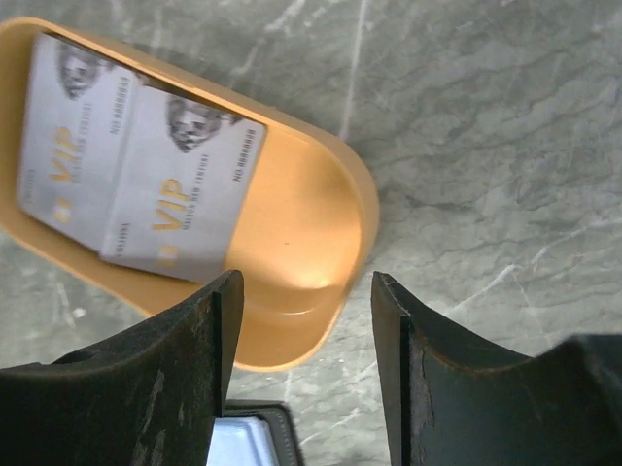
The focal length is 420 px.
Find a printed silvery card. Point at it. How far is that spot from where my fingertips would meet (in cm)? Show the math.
Where the fingertips would meet: pixel (306, 284), depth ≈ 14.9 cm
Printed silvery card: pixel (192, 146), depth ≈ 18.6 cm
Forward = object depth - fingertip depth = 18.6 - 14.9 = 3.7 cm
Right of the fingertips ≈ -5.1 cm
Down from the fingertips ≈ -5.6 cm
Distance = sqrt(forward^2 + right^2 + down^2) = sqrt(3.7^2 + (-5.1)^2 + (-5.6)^2) = 8.4 cm
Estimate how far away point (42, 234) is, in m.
0.203
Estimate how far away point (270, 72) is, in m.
0.188
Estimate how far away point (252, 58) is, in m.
0.189
